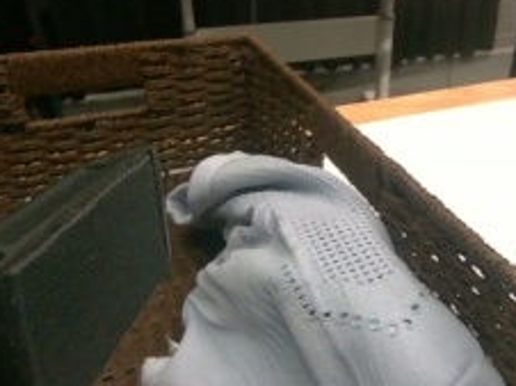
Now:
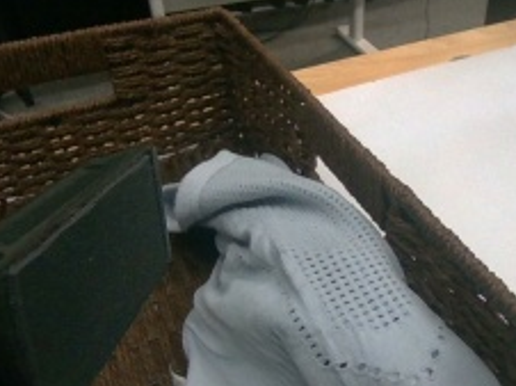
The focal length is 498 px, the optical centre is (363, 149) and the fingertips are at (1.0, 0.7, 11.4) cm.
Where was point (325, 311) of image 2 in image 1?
[315, 268]
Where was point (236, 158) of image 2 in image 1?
[248, 154]
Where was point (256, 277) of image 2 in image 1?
[255, 246]
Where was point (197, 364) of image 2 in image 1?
[193, 330]
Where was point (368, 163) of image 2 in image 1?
[366, 147]
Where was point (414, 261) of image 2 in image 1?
[404, 238]
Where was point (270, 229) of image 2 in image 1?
[272, 204]
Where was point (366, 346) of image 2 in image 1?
[350, 297]
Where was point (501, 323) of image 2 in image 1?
[477, 276]
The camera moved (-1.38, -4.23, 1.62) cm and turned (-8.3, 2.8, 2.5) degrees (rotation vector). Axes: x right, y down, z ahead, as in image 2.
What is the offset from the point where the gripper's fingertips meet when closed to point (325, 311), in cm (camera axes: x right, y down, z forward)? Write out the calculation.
In image 1: (315, 268)
Lens distortion: small
With the camera's turn undone = (315, 268) rotated by (8.3, -2.8, -2.5) degrees = (295, 197)
Parallax in y = 197 - 311 = -114 px
Pixels from centre = 197 - 149 = 48 px
Depth = (focal length · move down - pixels from centre · move ahead) / parallax = (498 · (-4.23) - 48 · 1.62) / (-114) = (-2106.54 - 77.76) / (-114) = -2184.3 / (-114) = 19.2 cm
Right of the camera = (x - centre x) · depth / focal length = (325 - 363) · 19.2 / 498 = -1.5 cm
Down from the camera = (y - centre y) · depth / focal length = (311 - 149) · 19.2 / 498 = 6.2 cm
From the fingertips = (right, down, depth) - fingertips = (-1.5, 6.2, 19.2) - (1.0, 0.7, 11.4) = (-2.5, 5.5, 7.8) cm
Between the fingers? no
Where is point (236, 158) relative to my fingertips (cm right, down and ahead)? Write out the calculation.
In image 1: (248, 154)
Lens distortion: small
With the camera's turn undone = (248, 154) rotated by (8.3, -2.8, -2.5) degrees = (220, 87)
Parallax in y = 87 - 158 = -71 px
Pixels from centre = 87 - 149 = -62 px
Depth = (focal length · move down - pixels from centre · move ahead) / parallax = (498 · (-4.23) - (-62) · 1.62) / (-71) = (-2106.54 - (-100.44)) / (-71) = -2006.1 / (-71) = 28.3 cm
Right of the camera = (x - centre x) · depth / focal length = (236 - 363) · 28.3 / 498 = -7.2 cm
Down from the camera = (y - centre y) · depth / focal length = (158 - 149) · 28.3 / 498 = 0.5 cm
From the fingertips = (right, down, depth) - fingertips = (-7.2, 0.5, 28.3) - (1.0, 0.7, 11.4) = (-8.2, -0.2, 16.9) cm
Between the fingers? no
